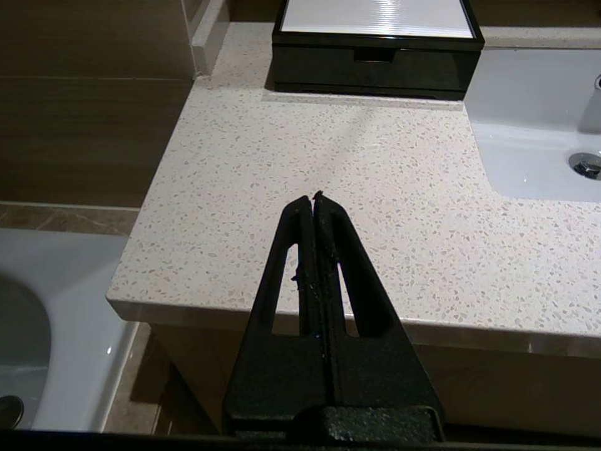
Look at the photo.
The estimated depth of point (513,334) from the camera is 30 cm.
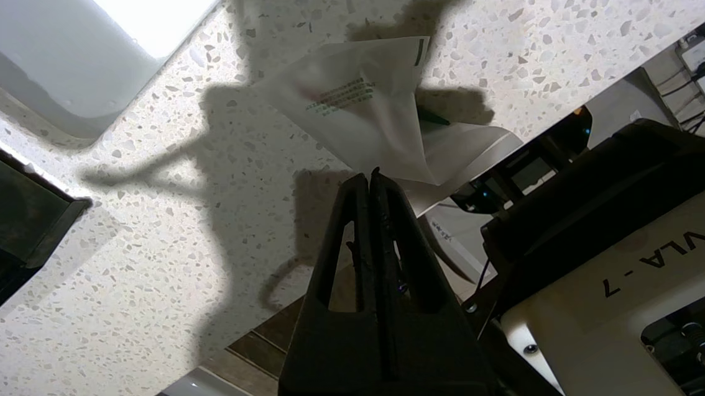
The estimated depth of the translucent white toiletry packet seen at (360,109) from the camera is 15 cm.
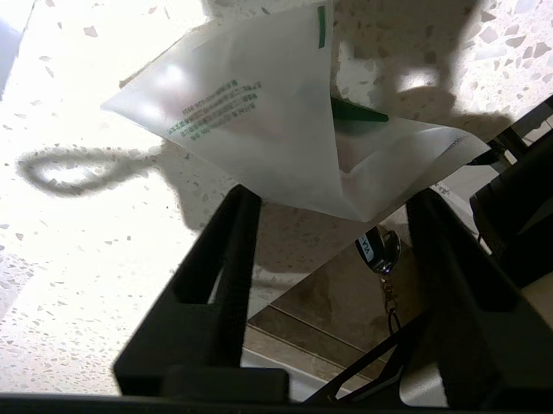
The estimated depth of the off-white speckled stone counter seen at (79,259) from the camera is 17 cm.
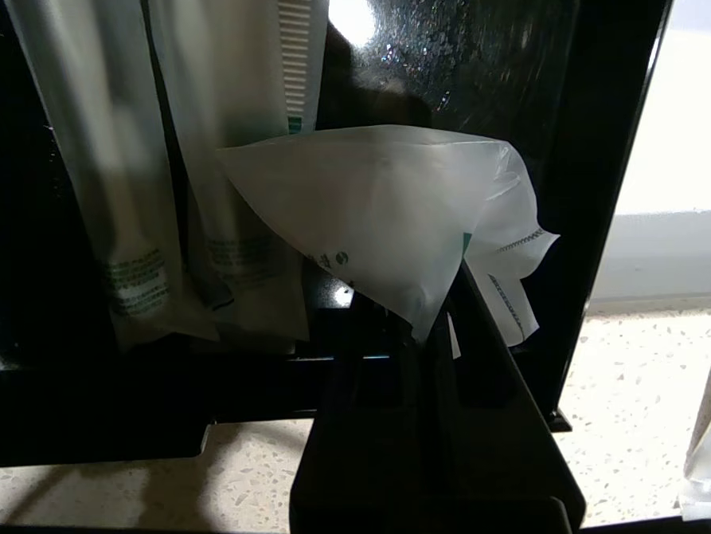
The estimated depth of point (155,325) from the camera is 17 cm.
